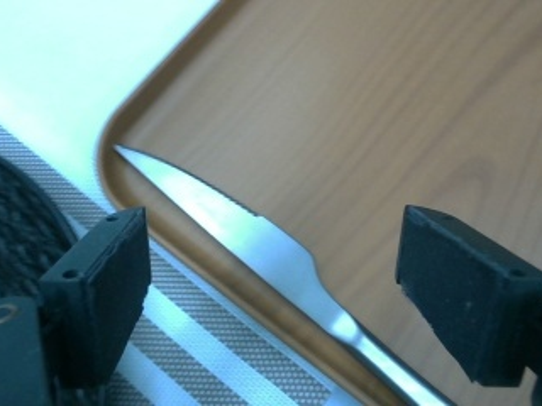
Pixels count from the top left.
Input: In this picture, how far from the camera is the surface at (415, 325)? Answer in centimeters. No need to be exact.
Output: 15 centimeters.
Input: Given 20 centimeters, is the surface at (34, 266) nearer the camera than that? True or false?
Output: True.
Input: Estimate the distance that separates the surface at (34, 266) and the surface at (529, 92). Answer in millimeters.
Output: 229 millimeters.
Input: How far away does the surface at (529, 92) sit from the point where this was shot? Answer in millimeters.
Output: 178 millimeters.
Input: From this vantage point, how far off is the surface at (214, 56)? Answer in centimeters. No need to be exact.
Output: 18 centimeters.
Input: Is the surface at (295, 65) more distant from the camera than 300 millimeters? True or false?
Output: False.
